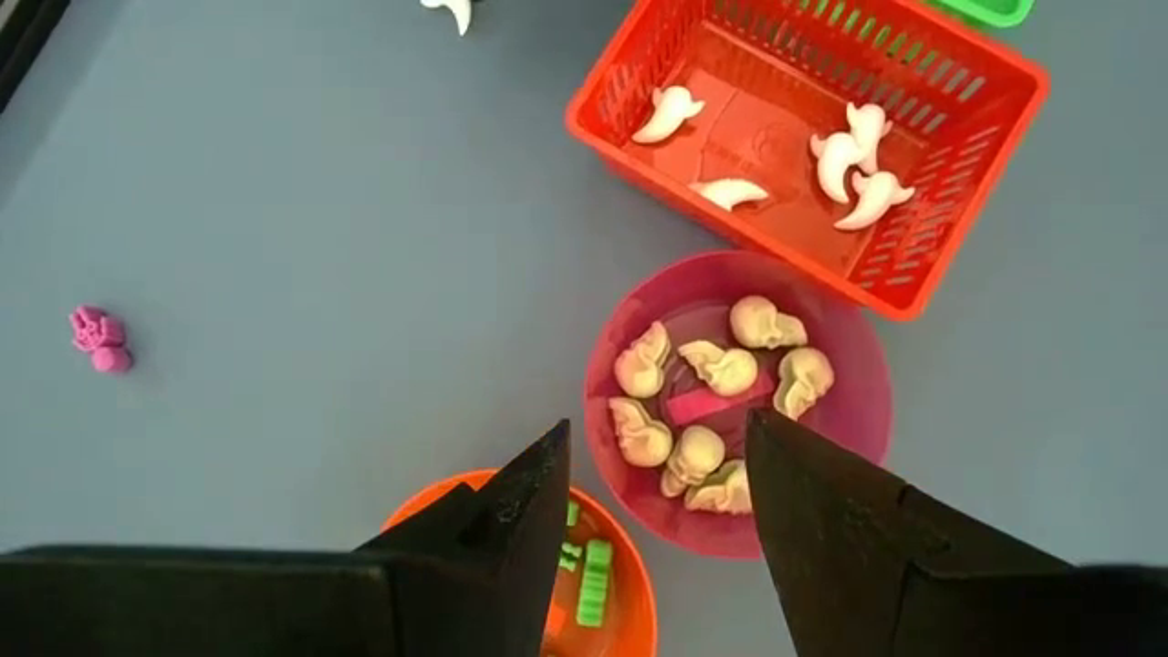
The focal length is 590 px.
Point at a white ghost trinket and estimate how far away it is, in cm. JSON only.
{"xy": [676, 106], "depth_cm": 27.7}
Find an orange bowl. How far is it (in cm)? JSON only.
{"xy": [630, 610], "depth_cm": 25.4}
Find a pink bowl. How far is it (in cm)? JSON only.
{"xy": [687, 298], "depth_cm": 27.4}
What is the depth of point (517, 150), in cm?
29.4
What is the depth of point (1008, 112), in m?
0.238
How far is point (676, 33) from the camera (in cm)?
27.0
